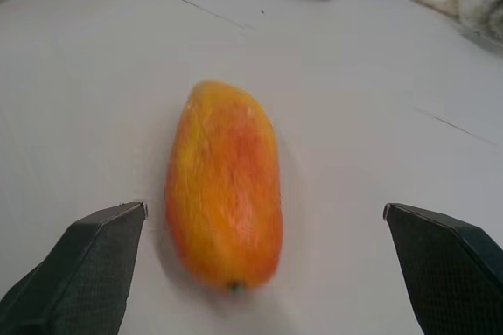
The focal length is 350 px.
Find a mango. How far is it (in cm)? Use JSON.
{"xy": [222, 190], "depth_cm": 13.9}
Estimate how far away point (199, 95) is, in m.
0.175
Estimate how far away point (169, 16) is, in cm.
28.5
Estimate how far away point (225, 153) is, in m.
0.150
